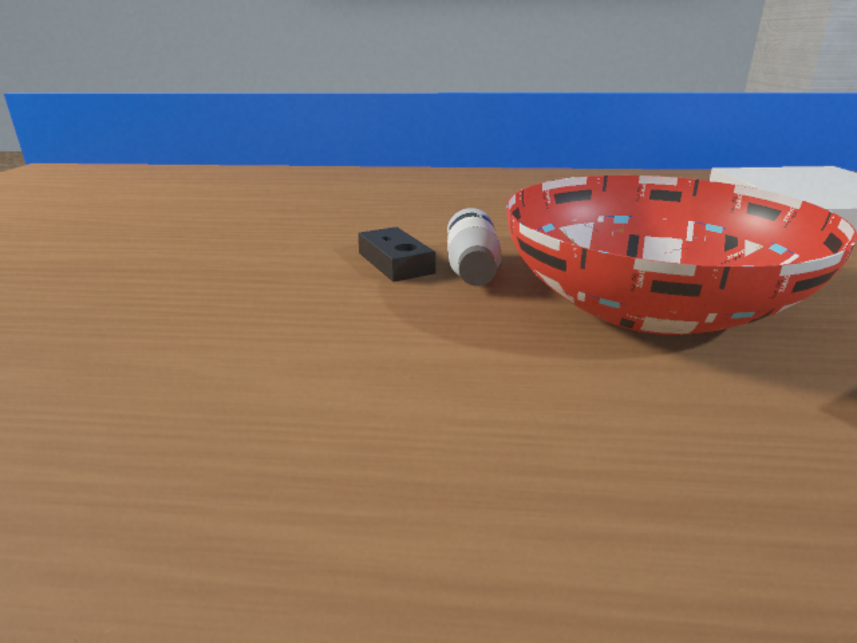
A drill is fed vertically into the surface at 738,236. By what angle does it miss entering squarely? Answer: about 52 degrees
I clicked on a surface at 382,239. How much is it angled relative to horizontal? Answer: about 1 degree
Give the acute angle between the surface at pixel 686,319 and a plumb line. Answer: about 43 degrees
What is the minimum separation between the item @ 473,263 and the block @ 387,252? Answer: about 1.1 cm
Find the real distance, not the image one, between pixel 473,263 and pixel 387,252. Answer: about 8.3 cm
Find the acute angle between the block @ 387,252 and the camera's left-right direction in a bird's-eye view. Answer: about 63 degrees
